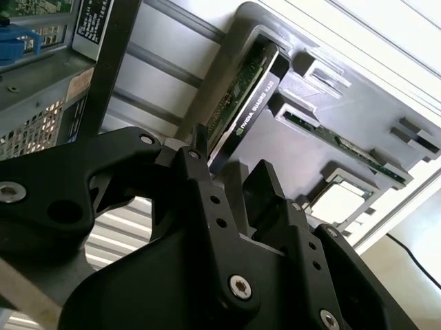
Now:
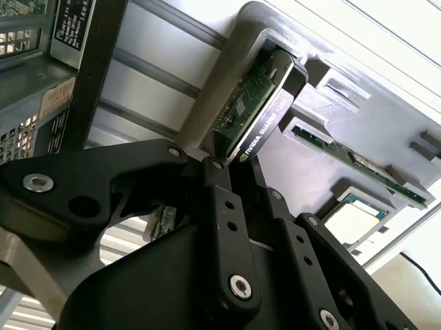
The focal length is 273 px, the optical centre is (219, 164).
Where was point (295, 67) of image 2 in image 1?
[280, 54]
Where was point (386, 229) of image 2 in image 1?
[373, 211]
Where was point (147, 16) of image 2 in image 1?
[156, 15]
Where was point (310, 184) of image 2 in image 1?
[301, 167]
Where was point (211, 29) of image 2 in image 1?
[212, 26]
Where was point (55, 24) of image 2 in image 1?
[78, 21]
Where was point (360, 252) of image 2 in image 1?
[349, 233]
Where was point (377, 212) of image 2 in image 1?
[362, 193]
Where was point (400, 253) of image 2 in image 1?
[386, 234]
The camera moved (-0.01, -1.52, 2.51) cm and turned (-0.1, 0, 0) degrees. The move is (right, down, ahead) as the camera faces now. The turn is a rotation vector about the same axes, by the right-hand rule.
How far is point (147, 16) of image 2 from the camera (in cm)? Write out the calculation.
Same point in image 1: (156, 15)
Lens distortion: small
Corrected for the turn = (156, 15) rotated by (0.1, 0, 0) degrees = (156, 14)
Shift in x = 156 - 147 = 9 px, too small to triangulate
Estimated depth ≈ 17.4 cm
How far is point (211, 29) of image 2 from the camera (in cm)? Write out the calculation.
Same point in image 1: (212, 26)
Lens distortion: small
Corrected for the turn = (212, 26) rotated by (0.1, 0, 0) degrees = (212, 25)
Shift in y = 25 - 29 = -4 px, too small to triangulate
Estimated depth ≈ 17.9 cm
